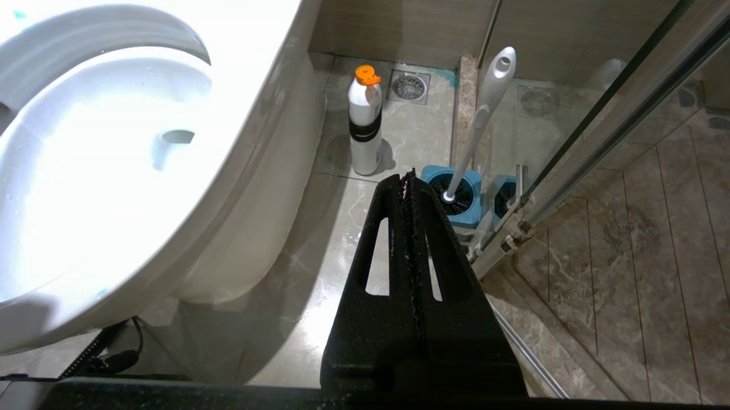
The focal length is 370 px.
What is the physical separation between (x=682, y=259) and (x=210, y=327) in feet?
3.004

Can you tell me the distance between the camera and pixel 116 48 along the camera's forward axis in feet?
1.621

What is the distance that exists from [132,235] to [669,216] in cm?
92.9

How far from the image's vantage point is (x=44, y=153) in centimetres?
47.3

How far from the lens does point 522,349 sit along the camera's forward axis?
592mm

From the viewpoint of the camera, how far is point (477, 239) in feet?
1.914

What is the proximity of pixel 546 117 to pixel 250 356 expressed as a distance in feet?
1.981

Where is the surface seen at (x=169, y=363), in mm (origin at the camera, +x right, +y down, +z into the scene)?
(-357, 281, 652)

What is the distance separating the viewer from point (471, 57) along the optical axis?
0.864 meters

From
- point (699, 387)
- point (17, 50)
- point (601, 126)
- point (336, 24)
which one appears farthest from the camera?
point (336, 24)

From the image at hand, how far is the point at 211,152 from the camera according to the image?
0.357m

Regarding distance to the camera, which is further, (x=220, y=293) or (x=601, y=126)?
(x=220, y=293)

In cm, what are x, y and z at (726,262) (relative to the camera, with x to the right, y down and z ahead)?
(70.7, 10.8, 70.5)

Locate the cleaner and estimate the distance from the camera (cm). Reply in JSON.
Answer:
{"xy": [365, 128], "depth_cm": 65.0}

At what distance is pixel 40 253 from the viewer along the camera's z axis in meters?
0.425

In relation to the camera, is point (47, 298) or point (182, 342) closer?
point (47, 298)

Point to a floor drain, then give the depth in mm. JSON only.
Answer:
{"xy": [410, 86], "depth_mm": 905}

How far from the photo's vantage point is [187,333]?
0.673 m

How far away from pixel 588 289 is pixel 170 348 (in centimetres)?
77.4
